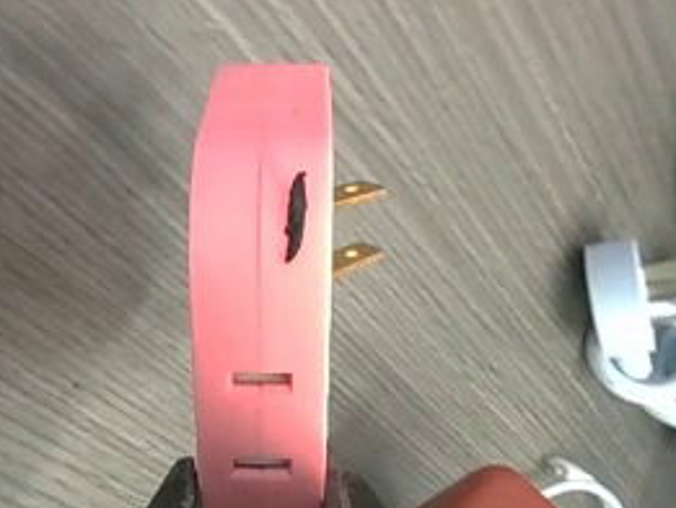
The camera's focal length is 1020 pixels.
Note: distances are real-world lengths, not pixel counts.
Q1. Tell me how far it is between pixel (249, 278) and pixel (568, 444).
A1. 247 mm

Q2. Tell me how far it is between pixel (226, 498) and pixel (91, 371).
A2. 60 mm

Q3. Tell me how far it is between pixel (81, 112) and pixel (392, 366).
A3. 114 mm

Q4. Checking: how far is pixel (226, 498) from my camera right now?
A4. 134 mm

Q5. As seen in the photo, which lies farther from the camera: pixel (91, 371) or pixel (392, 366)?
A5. pixel (392, 366)

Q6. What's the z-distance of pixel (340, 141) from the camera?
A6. 232 mm

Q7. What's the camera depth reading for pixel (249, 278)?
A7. 127 mm

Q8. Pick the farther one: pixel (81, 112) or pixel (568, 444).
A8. pixel (568, 444)

